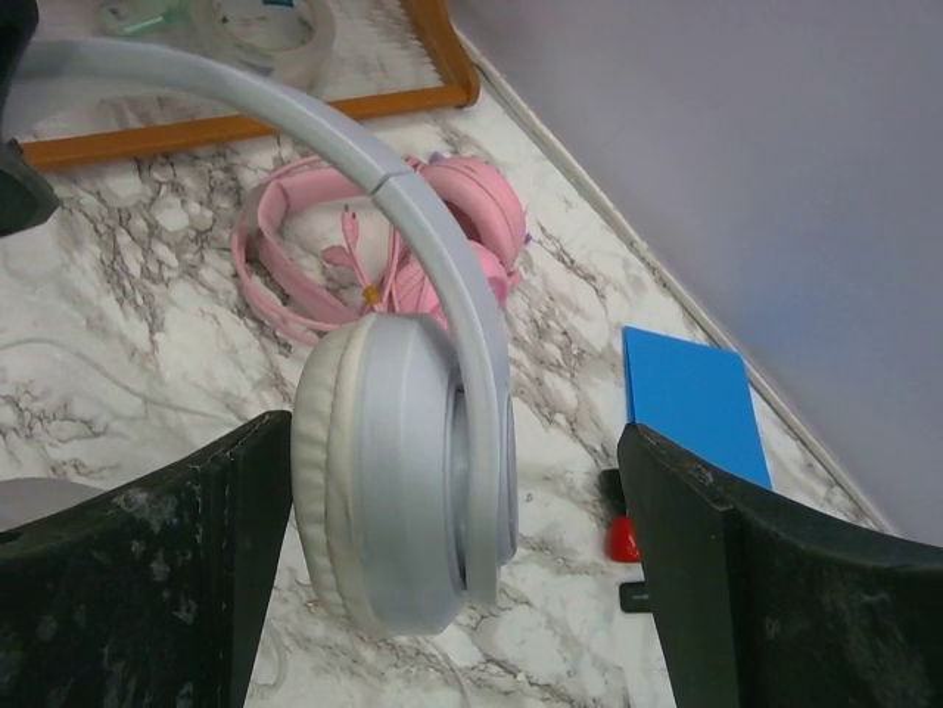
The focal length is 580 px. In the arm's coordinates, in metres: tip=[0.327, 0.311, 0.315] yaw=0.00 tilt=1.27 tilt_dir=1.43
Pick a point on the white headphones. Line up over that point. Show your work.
White headphones: at (404, 475)
Going straight down, the gripper lands at: (453, 434)
Error right in the image ≈ -0.019 m
Error up in the image ≈ -0.016 m
Image right, in the arm's axes = (cos(yaw), sin(yaw)) = (cos(0.00), sin(0.00)) = (1.000, 0.000)
Image up, in the arm's axes = (-sin(yaw), cos(yaw)) = (0.000, 1.000)
Move = error right × image right + error up × image up = -0.019 × (1.000, 0.000) + (-0.016) × (0.000, 1.000) = (-0.019, -0.016) m
New position = tip + move = (0.327, 0.311) + (-0.019, -0.016) = (0.308, 0.295) m
Length of the move = √((-0.019)² + (-0.016)²) = 0.025 m
Lined up to begin with (within 0.02 m)? 0.025 ≥ 0.02, so no
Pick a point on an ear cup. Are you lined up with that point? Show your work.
Ear cup: at (469, 185)
Going straight down, the gripper lands at: (453, 434)
Error right in the image ≈ 0.089 m
Error up in the image ≈ 0.241 m
Image right, in the arm's axes = (cos(yaw), sin(yaw)) = (cos(0.00), sin(0.00)) = (1.000, 0.000)
Image up, in the arm's axes = (-sin(yaw), cos(yaw)) = (0.000, 1.000)
Move = error right × image right + error up × image up = 0.089 × (1.000, 0.000) + 0.241 × (0.000, 1.000) = (0.089, 0.241) m
New position = tip + move = (0.327, 0.311) + (0.089, 0.241) = (0.416, 0.552) m
Length of the move = √(0.089² + 0.241²) = 0.257 m
Lined up (within 0.02 m)? 0.257 ≥ 0.02, so no
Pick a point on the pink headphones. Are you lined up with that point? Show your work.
Pink headphones: at (486, 207)
Going straight down, the gripper lands at: (453, 434)
Error right in the image ≈ 0.103 m
Error up in the image ≈ 0.225 m
Image right, in the arm's axes = (cos(yaw), sin(yaw)) = (cos(0.00), sin(0.00)) = (1.000, 0.000)
Image up, in the arm's axes = (-sin(yaw), cos(yaw)) = (0.000, 1.000)
Move = error right × image right + error up × image up = 0.103 × (1.000, 0.000) + 0.225 × (0.000, 1.000) = (0.103, 0.225) m
New position = tip + move = (0.327, 0.311) + (0.103, 0.225) = (0.430, 0.536) m
Length of the move = √(0.103² + 0.225²) = 0.247 m
Lined up (within 0.02 m)? 0.247 ≥ 0.02, so no
